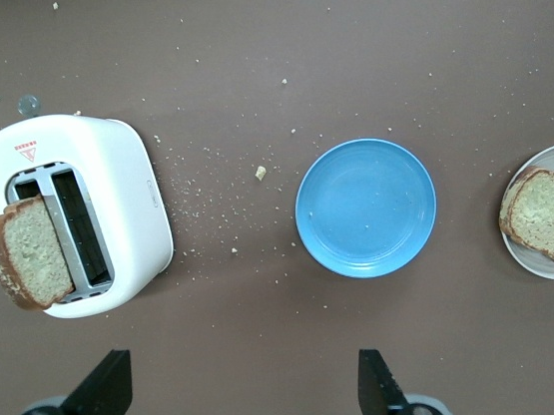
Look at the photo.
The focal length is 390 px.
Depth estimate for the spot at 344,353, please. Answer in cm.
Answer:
about 60.0 cm
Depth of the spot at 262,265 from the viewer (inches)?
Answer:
about 22.8 in
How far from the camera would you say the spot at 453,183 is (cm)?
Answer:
about 56.3 cm
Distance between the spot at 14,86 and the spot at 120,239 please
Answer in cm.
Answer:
about 31.6 cm
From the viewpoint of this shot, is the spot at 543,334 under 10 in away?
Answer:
nope
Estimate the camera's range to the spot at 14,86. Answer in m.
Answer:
about 0.539 m
